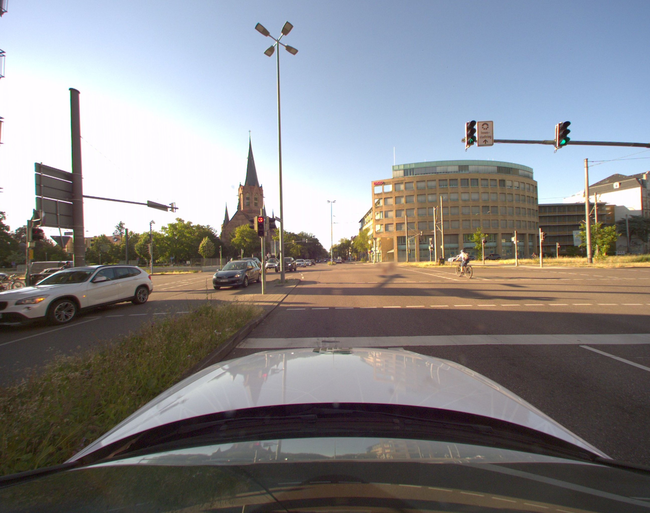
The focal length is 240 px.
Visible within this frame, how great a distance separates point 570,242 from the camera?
251 feet

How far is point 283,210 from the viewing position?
1421 centimetres

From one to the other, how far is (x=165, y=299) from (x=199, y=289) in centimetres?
339

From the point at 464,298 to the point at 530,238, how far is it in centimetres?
7806

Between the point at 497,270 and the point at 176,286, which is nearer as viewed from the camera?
the point at 176,286

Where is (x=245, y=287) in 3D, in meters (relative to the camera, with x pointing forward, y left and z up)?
(12.75, 4.40, -1.71)

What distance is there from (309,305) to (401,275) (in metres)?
11.1

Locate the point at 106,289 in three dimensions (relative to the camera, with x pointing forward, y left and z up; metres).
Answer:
(7.78, 7.15, -1.09)

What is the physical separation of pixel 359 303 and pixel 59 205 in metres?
17.7

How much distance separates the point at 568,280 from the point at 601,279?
1957 mm

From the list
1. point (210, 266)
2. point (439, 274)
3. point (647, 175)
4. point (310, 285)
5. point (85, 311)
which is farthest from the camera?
point (647, 175)

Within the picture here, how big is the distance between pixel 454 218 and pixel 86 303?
68.0m

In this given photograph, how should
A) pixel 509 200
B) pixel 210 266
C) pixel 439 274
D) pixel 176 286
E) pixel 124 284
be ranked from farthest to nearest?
pixel 509 200, pixel 210 266, pixel 439 274, pixel 176 286, pixel 124 284

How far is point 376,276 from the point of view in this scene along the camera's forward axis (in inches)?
643

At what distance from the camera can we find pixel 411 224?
63.6 metres

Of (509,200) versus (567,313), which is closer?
(567,313)

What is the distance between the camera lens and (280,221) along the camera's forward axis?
13818 mm

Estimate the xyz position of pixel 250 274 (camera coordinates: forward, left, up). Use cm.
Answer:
(1384, 449, -108)

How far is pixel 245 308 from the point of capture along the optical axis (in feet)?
20.0

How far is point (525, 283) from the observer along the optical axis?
11.9m

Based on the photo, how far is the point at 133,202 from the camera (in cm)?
1772

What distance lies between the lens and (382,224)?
66018 millimetres

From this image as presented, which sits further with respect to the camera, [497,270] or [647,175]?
[647,175]
